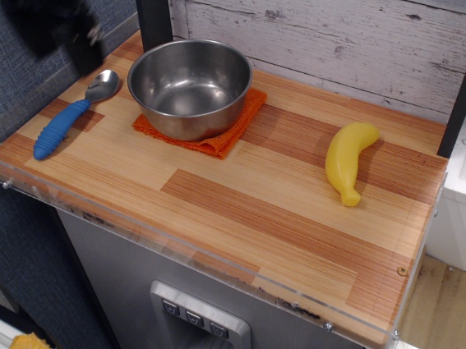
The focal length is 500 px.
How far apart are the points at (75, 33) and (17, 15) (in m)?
0.067
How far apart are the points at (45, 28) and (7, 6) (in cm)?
3.5
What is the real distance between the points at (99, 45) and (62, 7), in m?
0.046
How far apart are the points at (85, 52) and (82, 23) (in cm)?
3.5
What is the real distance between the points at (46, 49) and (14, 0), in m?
0.050
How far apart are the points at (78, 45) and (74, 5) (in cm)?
3.1
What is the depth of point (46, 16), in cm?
39.1
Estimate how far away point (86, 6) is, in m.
0.362
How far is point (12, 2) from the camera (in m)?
0.402
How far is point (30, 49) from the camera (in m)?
0.424
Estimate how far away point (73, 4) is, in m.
0.365
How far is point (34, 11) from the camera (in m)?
0.397
